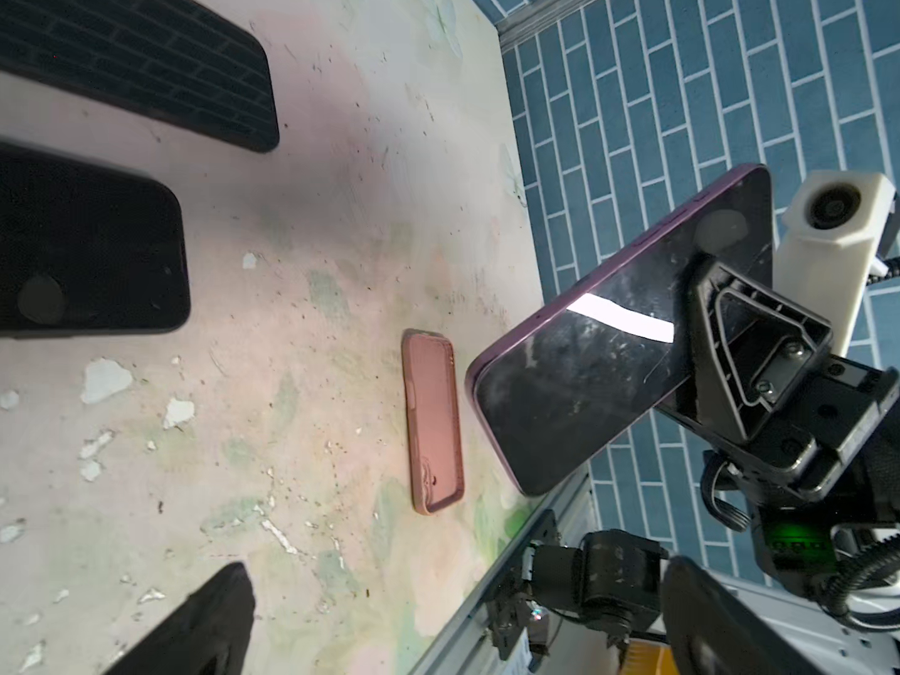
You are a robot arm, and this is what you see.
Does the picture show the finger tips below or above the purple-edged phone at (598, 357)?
below

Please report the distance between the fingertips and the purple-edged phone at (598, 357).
about 8.9 centimetres

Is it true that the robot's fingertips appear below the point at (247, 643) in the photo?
no

